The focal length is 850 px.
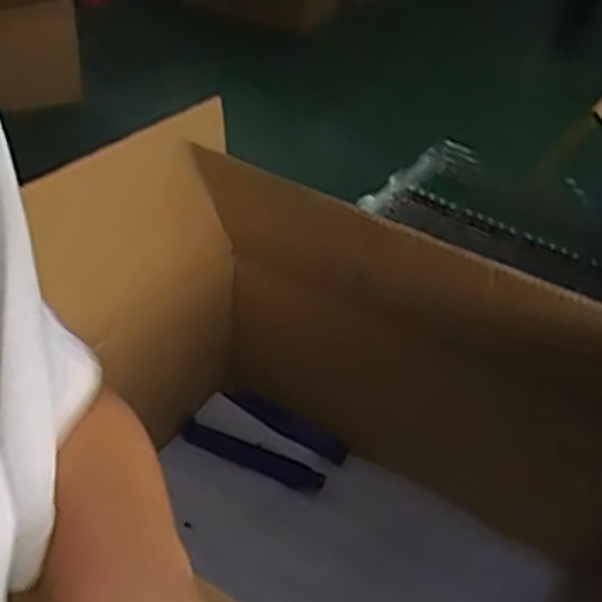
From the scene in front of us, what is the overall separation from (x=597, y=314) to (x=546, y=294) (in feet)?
0.133

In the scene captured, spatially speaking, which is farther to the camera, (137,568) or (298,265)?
(298,265)

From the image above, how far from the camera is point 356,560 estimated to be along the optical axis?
0.879m

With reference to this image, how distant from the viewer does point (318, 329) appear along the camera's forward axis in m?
0.935

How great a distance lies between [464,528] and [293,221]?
14.47 inches

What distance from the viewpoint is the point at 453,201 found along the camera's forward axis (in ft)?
4.421

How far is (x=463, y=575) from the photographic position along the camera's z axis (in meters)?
0.851

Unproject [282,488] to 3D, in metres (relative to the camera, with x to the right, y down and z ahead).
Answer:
(-0.021, 0.208, 0.933)

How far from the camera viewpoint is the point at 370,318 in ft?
2.880

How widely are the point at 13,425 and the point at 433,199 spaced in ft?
3.612

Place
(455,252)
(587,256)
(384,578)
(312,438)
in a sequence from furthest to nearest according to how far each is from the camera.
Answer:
(587,256) > (312,438) > (384,578) > (455,252)

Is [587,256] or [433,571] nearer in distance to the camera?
[433,571]

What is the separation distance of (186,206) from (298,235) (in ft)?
0.384

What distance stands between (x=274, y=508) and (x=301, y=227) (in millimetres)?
312

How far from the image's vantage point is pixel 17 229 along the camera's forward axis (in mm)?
312

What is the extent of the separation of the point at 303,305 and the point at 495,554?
13.04 inches

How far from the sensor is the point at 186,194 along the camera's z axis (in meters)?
0.851

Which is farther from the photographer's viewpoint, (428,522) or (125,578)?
(428,522)

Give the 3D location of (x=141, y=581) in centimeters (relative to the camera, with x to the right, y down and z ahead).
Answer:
(-6.3, 11.1, 33.5)

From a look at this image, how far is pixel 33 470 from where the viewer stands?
1.174 ft

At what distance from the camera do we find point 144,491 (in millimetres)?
407

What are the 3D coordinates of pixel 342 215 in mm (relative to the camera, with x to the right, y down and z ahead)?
(37, -75, 751)

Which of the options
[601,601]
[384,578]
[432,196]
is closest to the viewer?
[601,601]
